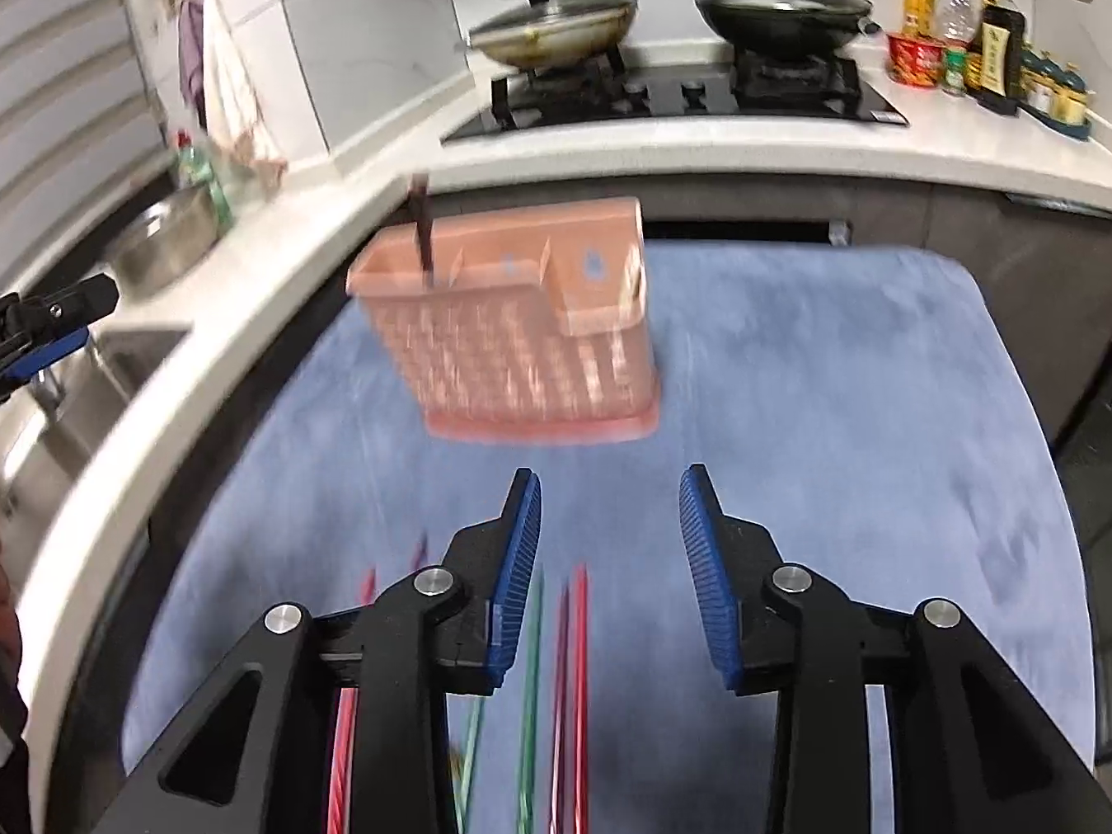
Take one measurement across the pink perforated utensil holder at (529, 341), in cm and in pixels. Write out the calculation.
Physical span ≈ 16.2 cm
Edges: (489, 212), (513, 439)
Apparent span = sqrt((513 - 489)^2 + (439 - 212)^2) = 228 px
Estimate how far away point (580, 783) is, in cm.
19.3
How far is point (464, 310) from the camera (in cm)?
28.9
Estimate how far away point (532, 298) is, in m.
0.278
